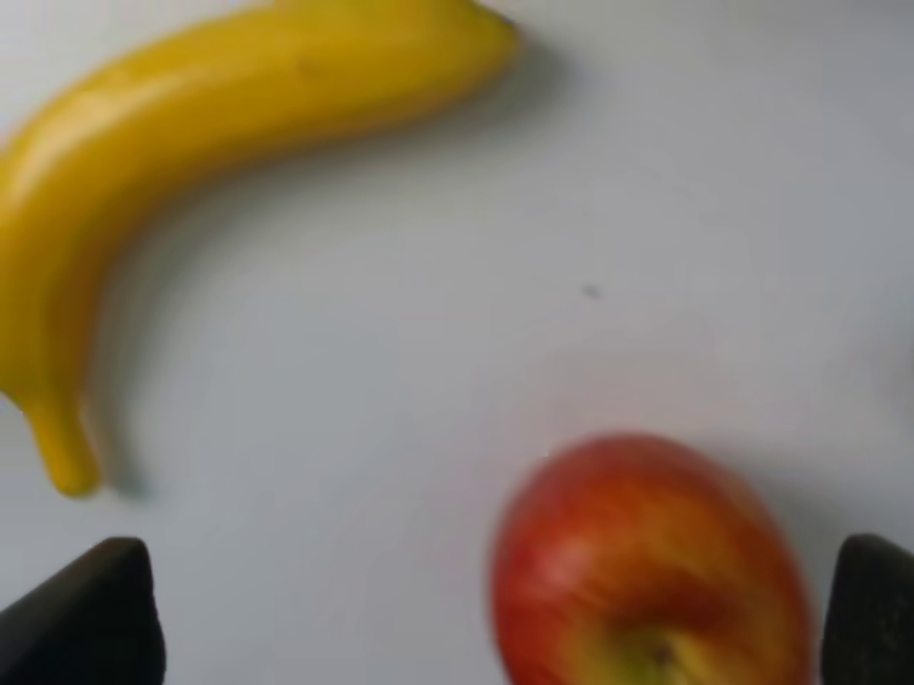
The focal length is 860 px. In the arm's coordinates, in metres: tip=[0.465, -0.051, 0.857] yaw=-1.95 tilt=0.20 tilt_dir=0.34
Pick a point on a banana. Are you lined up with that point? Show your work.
Banana: at (252, 84)
Where the gripper would land: (529, 338)
Gap right in the image ~ -0.068 m
Gap up in the image ~ 0.071 m
Image right, in the arm's axes = (cos(yaw), sin(yaw)) = (cos(-1.95), sin(-1.95)) = (-0.370, -0.929)
Image up, in the arm's axes = (-sin(yaw), cos(yaw)) = (0.929, -0.370)
Move = gap right * image right + gap up * image up = -0.068 * (-0.370, -0.929) + 0.071 * (0.929, -0.370) = (0.091, 0.037) m
Goal = tip + move = (0.465, -0.051) + (0.091, 0.037) = (0.556, -0.014) m
Distance to move = sqrt(0.091**2 + 0.037**2) = 0.098 m
Lined up (within 0.02 m)? 0.098 >= 0.02, so no
